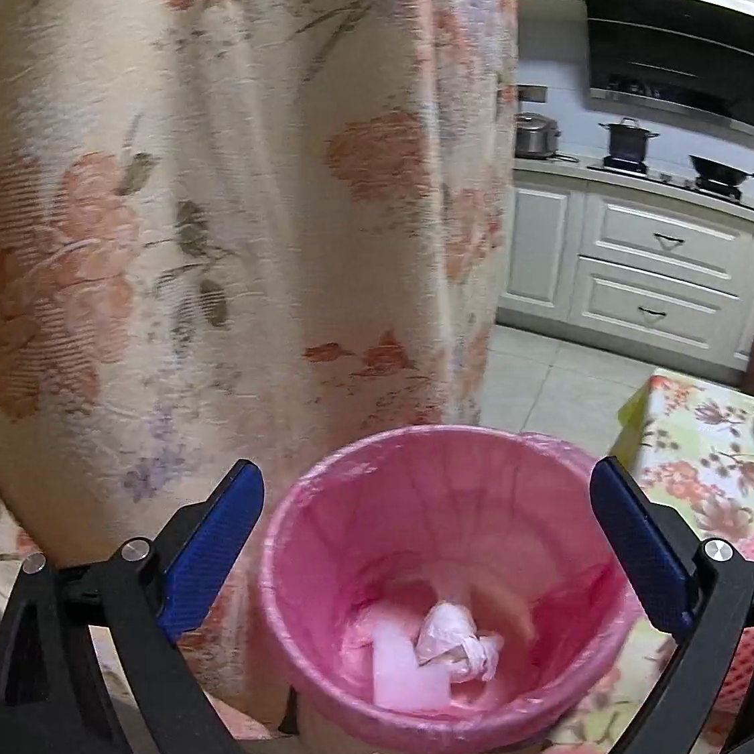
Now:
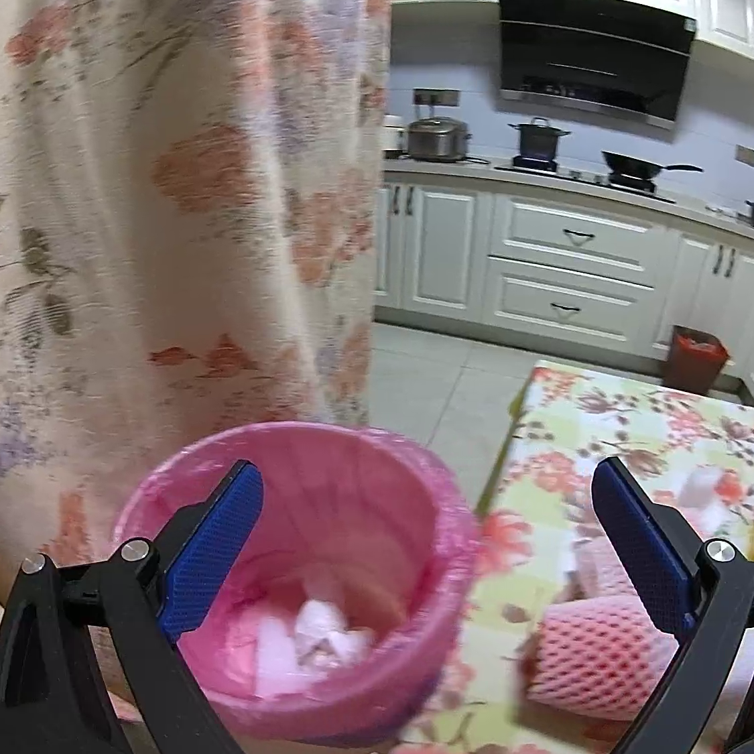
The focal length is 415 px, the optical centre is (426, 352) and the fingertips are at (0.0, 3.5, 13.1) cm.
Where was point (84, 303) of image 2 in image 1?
[243, 291]
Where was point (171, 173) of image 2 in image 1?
[344, 155]
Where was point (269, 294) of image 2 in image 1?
[432, 292]
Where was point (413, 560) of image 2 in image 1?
[559, 565]
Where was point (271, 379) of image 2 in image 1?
[425, 379]
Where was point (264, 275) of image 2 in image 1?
[430, 272]
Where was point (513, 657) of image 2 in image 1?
[655, 658]
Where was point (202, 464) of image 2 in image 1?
[356, 467]
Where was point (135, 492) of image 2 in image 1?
[284, 499]
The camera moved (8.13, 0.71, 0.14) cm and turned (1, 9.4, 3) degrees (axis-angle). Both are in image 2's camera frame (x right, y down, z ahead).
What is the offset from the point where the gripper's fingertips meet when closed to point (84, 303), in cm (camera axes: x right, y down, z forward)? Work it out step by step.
In image 1: (243, 291)
Lens distortion: too large to triangulate
Depth ≈ 20.1 cm
Right of the camera ≈ -22.3 cm
Down from the camera ≈ -3.2 cm
Offset = (right, down, depth) - fingertips = (-22.3, -3.2, 20.1) - (0.0, 3.5, 13.1) = (-22.3, -6.7, 7.0) cm
Between the fingers? no
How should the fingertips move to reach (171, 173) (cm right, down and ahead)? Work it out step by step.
In image 1: (344, 155)
Lens distortion: too large to triangulate
Depth ≈ 23.0 cm
Right of the camera ≈ -17.9 cm
Down from the camera ≈ -12.6 cm
Offset = (right, down, depth) - fingertips = (-17.9, -12.6, 23.0) - (0.0, 3.5, 13.1) = (-17.9, -16.1, 9.9) cm
Between the fingers? no
